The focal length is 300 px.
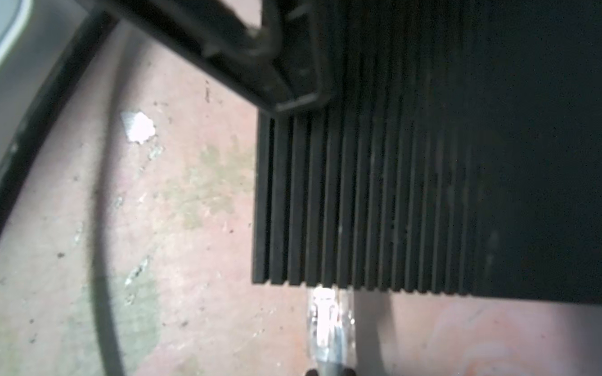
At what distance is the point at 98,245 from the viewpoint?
0.351 feet

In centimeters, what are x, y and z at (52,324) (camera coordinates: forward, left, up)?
(10.9, 8.5, -4.4)

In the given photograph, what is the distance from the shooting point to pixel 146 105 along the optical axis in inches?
4.15

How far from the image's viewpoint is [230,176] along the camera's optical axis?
101mm

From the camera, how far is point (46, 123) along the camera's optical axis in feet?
0.302

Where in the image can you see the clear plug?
[326, 326]

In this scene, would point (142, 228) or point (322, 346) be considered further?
point (142, 228)

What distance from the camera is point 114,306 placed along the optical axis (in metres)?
0.106

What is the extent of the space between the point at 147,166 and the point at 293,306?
0.064 meters

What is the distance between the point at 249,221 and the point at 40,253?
73mm

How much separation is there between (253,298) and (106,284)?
0.051 m

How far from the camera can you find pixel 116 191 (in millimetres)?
107

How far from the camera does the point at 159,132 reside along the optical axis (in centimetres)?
10.5

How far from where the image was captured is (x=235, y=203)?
0.329 ft

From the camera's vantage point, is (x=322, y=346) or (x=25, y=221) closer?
(x=322, y=346)

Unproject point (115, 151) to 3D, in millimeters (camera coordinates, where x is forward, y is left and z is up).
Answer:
(107, 60, 11)

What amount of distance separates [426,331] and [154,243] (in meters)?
0.092
